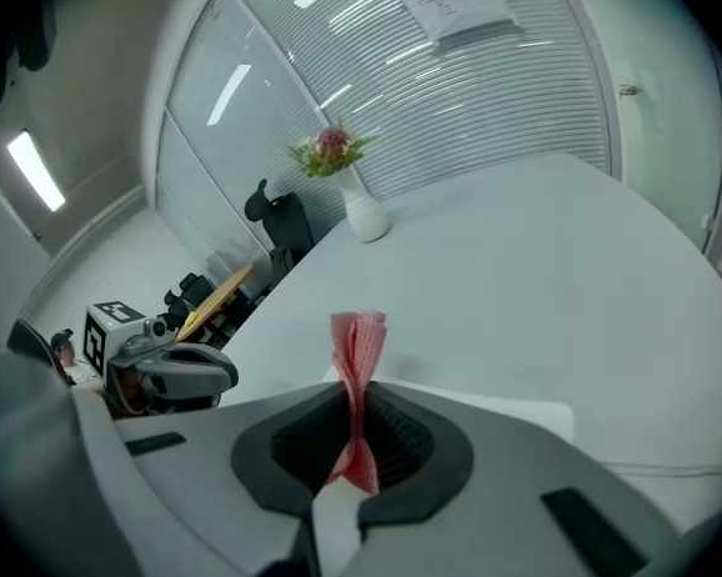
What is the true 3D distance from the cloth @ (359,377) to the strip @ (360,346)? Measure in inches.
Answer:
0.7 inches
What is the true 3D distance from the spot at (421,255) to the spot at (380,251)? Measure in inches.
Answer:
4.9 inches
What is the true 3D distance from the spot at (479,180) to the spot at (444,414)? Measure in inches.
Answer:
26.6 inches
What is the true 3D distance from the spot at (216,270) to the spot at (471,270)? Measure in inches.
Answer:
126.4 inches
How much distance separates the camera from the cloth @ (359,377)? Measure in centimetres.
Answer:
9.5 centimetres
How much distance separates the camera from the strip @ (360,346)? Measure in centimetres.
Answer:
9.8 centimetres
